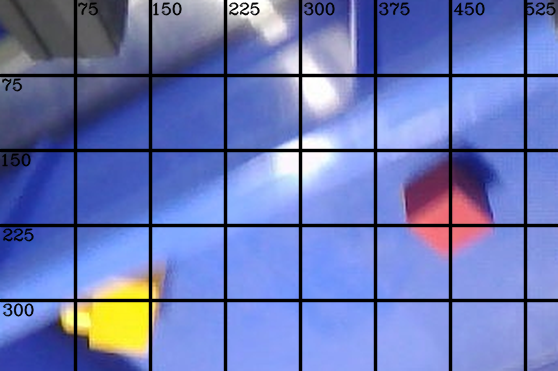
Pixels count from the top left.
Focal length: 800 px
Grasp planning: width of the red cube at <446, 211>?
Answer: 0.047 m
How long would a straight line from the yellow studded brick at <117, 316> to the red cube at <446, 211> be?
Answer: 0.203 m
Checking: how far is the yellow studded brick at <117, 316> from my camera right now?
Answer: 0.473 m
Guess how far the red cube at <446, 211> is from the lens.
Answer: 0.425 m
